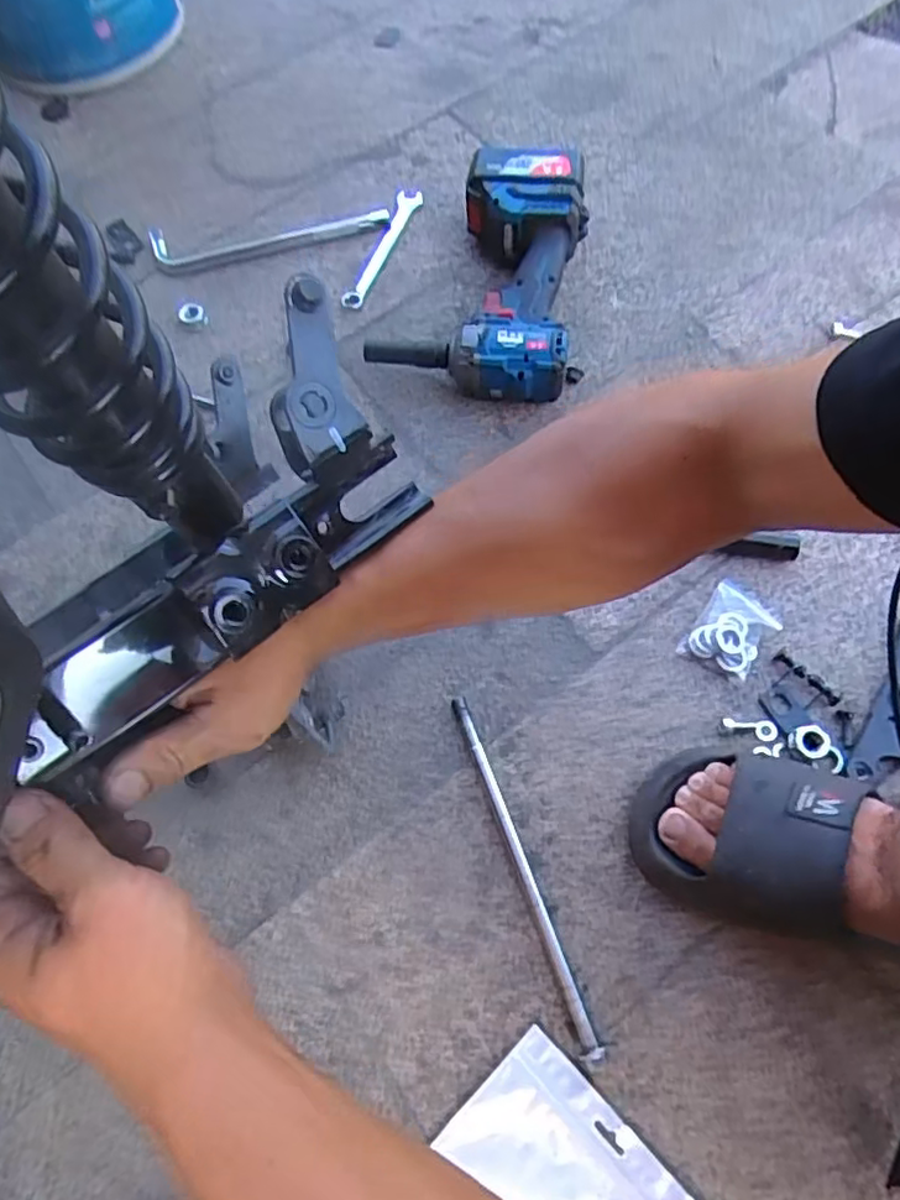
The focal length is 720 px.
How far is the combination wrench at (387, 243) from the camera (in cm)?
76.2
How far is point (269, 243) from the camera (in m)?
0.761
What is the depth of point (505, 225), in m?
0.649
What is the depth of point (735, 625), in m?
0.581
